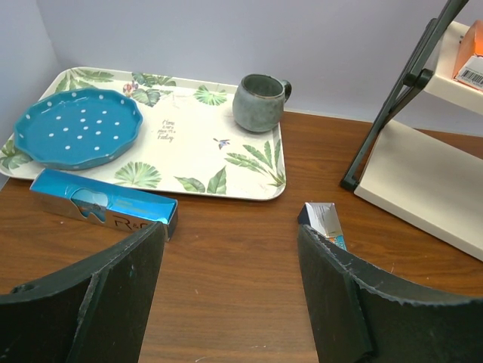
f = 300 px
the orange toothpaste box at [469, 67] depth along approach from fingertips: 9.2 inches
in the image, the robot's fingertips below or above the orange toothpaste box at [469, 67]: below
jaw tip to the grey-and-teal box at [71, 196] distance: 12.5 inches
